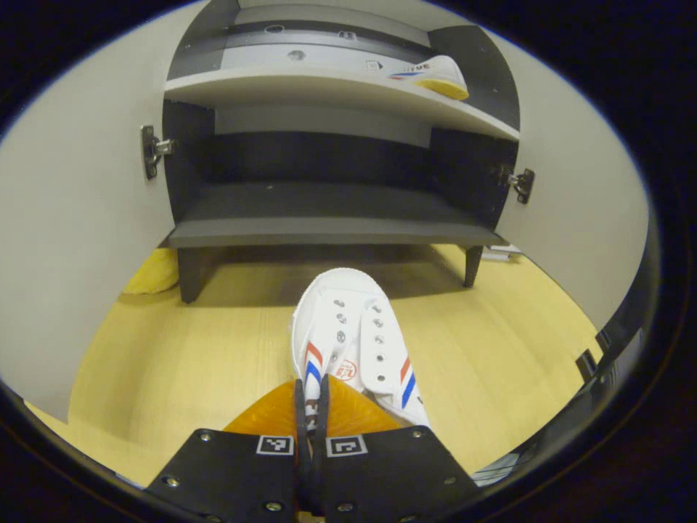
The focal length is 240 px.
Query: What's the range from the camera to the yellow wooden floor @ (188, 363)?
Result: approximately 19.4 centimetres
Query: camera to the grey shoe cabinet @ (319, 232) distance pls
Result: approximately 23.9 centimetres
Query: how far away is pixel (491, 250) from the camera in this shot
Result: approximately 49.8 centimetres
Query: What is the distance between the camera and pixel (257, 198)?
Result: approximately 31.2 centimetres
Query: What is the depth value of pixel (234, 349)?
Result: approximately 22.8 centimetres
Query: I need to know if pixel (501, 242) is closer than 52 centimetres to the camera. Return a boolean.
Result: true
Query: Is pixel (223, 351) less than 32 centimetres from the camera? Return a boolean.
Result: true
